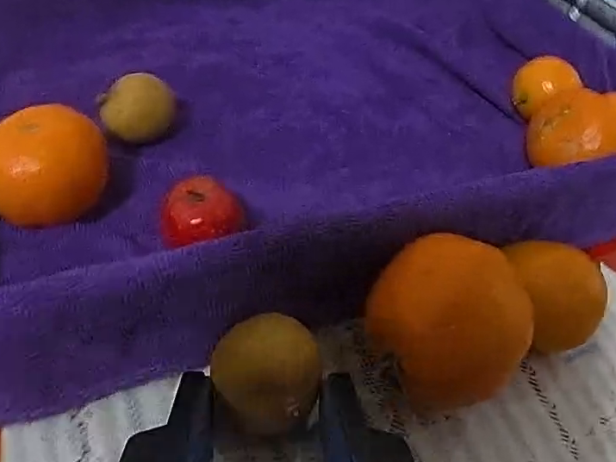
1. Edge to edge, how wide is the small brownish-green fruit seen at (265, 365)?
It measures about 24 mm.
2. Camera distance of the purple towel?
223 mm.
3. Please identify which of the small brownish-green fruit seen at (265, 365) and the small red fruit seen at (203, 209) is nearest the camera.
That's the small brownish-green fruit.
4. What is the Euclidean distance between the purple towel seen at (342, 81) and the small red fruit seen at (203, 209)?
I get 115 mm.
